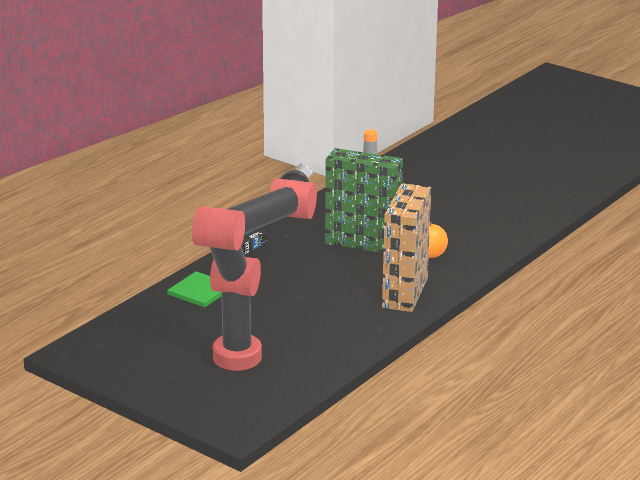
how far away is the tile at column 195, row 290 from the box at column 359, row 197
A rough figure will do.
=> 42 cm
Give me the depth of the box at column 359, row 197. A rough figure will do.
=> 363 cm
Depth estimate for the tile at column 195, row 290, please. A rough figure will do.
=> 350 cm
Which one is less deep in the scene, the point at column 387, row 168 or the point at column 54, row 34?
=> The point at column 387, row 168
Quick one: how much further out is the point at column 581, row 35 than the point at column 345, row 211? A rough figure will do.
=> 344 cm
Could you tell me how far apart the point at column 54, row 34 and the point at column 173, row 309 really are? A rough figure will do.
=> 256 cm
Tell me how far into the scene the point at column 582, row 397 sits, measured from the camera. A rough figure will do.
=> 461 cm
